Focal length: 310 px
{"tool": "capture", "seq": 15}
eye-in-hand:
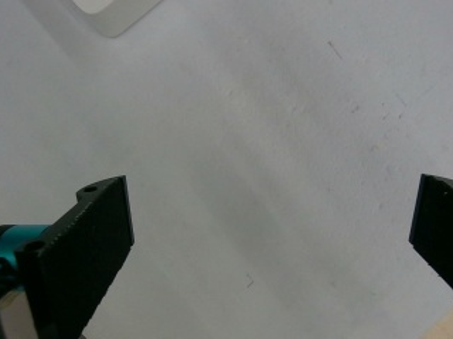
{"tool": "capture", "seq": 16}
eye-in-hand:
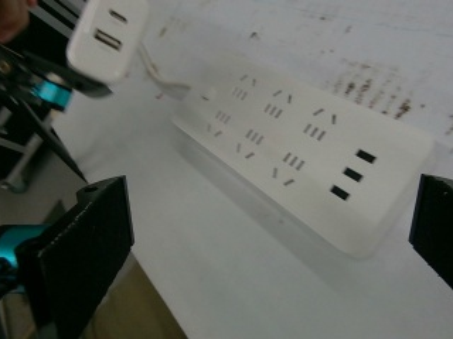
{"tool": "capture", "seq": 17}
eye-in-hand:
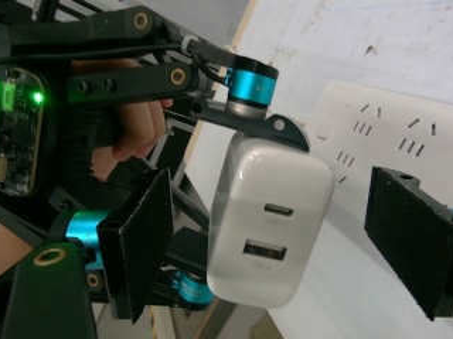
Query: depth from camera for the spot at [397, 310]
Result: 7.6 inches
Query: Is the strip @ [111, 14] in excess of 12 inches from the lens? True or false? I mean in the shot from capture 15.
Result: false
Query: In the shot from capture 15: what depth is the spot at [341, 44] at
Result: 7.6 inches
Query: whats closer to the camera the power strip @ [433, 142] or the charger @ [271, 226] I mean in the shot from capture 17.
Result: the charger
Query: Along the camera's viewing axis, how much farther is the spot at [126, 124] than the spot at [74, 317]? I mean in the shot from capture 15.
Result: 4.8 inches
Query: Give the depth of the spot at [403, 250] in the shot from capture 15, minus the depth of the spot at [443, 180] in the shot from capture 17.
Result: 1.2 inches
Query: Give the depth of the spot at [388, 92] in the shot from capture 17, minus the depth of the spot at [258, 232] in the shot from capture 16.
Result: -1.4 inches
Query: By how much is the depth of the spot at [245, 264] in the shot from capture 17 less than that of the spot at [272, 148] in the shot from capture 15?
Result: 4.6 inches
